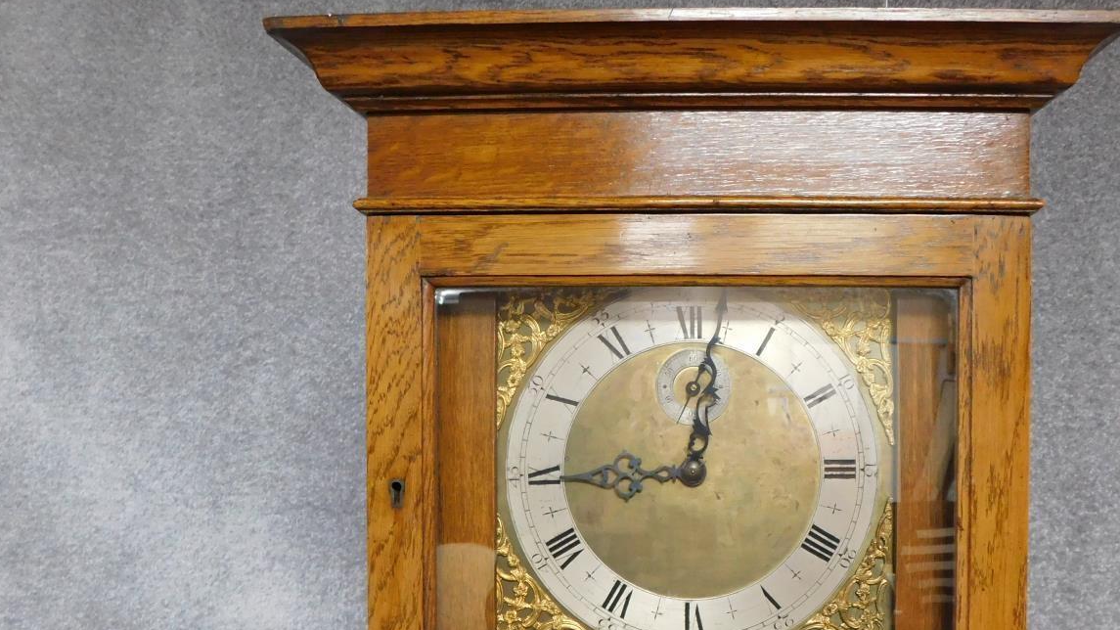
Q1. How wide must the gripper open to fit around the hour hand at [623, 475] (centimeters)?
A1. 3.2cm

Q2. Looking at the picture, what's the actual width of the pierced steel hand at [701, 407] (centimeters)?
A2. 1.8cm

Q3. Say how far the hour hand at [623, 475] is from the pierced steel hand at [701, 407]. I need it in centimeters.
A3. 6.9cm

